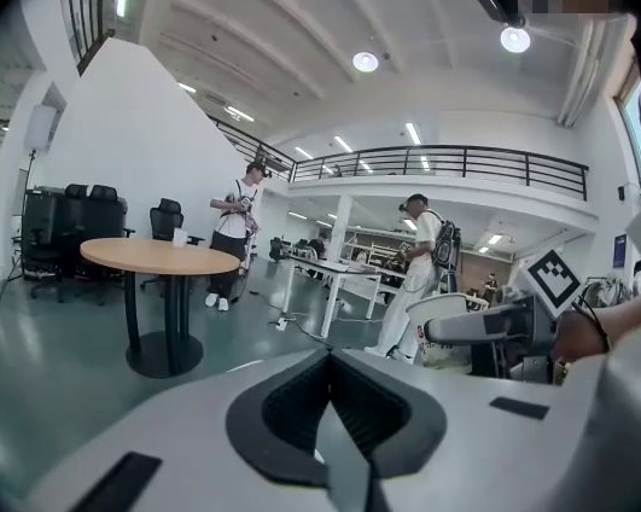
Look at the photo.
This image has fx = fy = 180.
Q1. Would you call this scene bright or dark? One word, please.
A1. Bright

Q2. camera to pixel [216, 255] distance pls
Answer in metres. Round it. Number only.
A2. 1.1

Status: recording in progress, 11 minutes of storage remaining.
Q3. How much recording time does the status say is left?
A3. The status says 11 minutes of storage remain.

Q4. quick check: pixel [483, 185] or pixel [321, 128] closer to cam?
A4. pixel [483, 185]

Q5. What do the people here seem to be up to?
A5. Apparently testing or demonstrating handheld gripper equipment

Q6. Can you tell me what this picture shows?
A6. A wide-angle view from a gripper shows a large two-level indoor space with a round table, office chairs, white tables and people standing around, two of them wearing headgear.

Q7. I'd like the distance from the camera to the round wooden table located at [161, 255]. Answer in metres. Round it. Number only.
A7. 0.8

